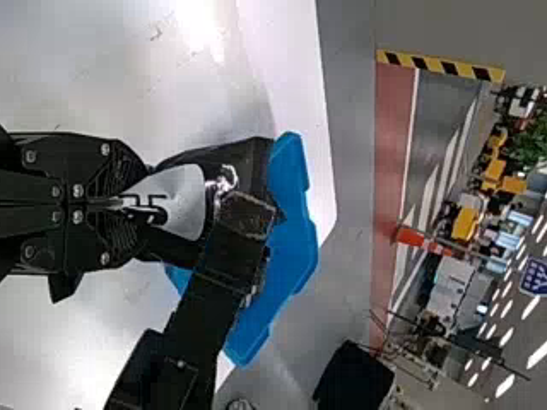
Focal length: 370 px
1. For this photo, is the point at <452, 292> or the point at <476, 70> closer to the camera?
point at <476, 70>
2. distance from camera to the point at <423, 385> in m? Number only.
5.51
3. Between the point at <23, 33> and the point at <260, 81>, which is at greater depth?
point at <260, 81>
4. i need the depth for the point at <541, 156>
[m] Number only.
8.22
